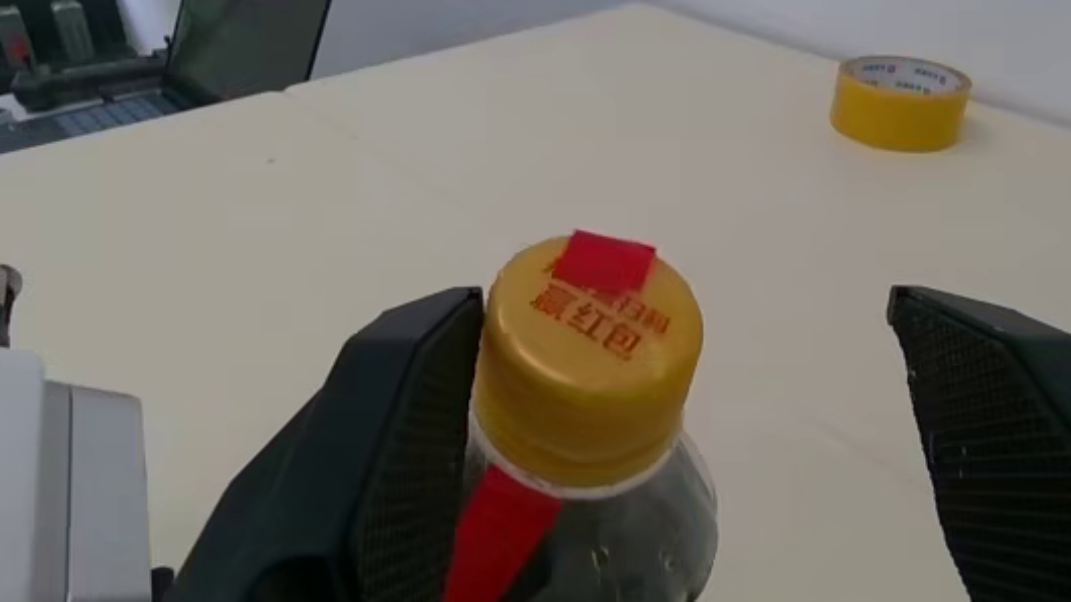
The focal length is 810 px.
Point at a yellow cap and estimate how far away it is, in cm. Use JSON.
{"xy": [582, 382], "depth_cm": 9.4}
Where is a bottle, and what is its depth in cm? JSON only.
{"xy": [560, 443], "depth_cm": 9.9}
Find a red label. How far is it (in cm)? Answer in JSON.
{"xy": [506, 520], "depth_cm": 10.7}
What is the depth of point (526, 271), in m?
0.105
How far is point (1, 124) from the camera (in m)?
0.850
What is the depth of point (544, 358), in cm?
9.5
